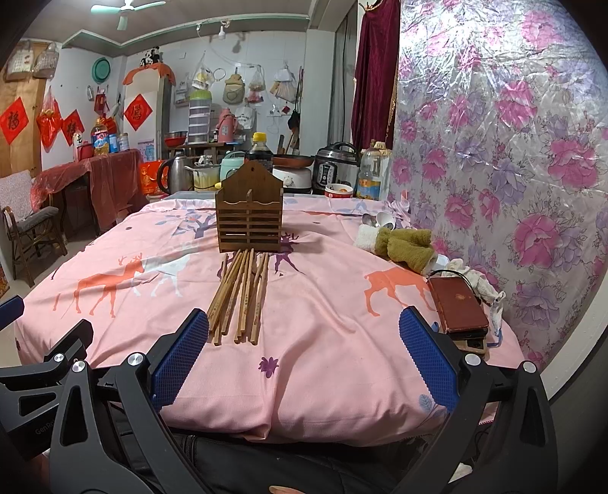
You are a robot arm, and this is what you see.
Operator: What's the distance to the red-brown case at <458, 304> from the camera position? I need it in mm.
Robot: Approx. 307mm.
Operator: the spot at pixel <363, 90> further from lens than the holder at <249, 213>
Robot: Yes.
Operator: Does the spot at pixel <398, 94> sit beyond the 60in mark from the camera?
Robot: No.
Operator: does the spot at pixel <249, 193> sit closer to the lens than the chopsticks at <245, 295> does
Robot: No.
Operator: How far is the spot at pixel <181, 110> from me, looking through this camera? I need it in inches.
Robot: Approx. 86.4in.
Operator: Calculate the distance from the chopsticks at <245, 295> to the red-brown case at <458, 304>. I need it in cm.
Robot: Approx. 34.9cm.
